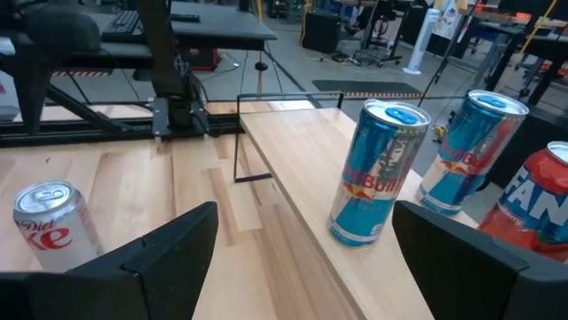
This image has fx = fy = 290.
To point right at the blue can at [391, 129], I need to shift seventy-one millimetres to the right and four millimetres up.
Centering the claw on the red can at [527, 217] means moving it one hundred ninety-six millimetres to the right and seventy-two millimetres down.
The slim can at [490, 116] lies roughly two hundred fifty-one millimetres from the fingertips.
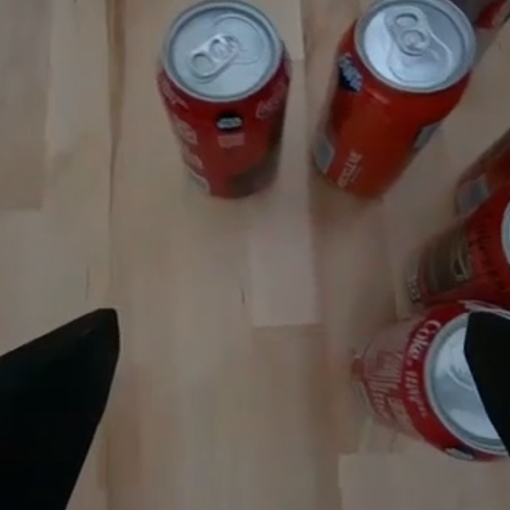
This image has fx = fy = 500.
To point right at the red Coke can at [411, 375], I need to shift fifty-four millimetres to the right and sixty-one millimetres down.
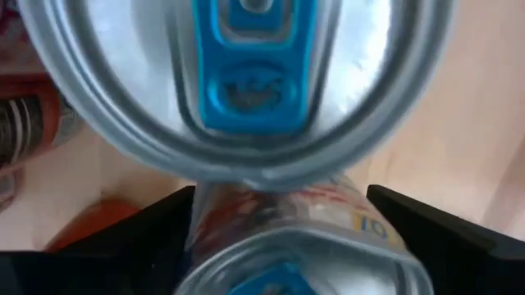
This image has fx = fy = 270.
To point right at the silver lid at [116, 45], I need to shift twenty-eight millimetres to the left and fifty-six millimetres up.
